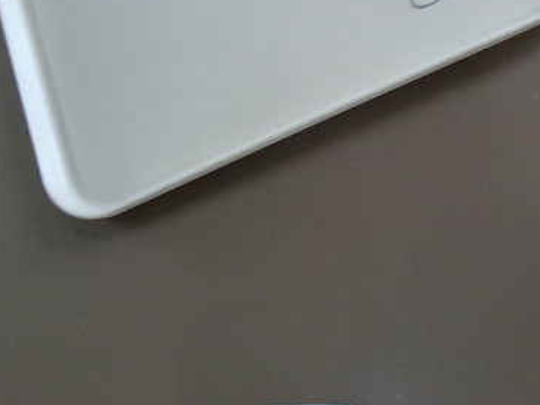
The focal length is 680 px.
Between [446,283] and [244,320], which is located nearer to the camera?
[446,283]

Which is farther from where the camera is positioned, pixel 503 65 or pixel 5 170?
pixel 5 170

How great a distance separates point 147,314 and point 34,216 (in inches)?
3.59

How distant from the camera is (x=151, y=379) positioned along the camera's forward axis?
35.7 centimetres

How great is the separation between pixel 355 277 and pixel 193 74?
0.14 metres

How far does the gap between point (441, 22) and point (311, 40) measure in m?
0.07

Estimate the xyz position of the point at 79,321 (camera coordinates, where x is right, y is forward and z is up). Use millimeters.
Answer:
(-100, 378, -63)

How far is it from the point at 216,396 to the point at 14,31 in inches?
9.44

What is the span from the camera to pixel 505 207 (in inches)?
11.88

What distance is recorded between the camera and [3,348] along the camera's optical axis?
1.291 ft

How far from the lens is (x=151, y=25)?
389 mm

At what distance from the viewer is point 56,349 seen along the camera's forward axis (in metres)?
0.38

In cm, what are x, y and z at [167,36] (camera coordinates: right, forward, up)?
(-5.6, 38.4, 9.2)

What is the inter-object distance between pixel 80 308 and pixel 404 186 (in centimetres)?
18.5

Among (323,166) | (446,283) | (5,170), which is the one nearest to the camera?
(446,283)

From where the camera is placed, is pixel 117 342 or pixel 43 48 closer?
pixel 117 342

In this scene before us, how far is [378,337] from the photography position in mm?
316

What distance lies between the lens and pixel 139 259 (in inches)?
14.57

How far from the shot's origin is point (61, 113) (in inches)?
15.85

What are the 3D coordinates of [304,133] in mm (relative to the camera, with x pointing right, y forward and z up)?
(17, 346, 35)

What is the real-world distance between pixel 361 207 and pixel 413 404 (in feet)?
0.31

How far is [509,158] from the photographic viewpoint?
30.4cm

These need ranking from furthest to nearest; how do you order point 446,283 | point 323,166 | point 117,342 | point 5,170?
point 5,170, point 117,342, point 323,166, point 446,283
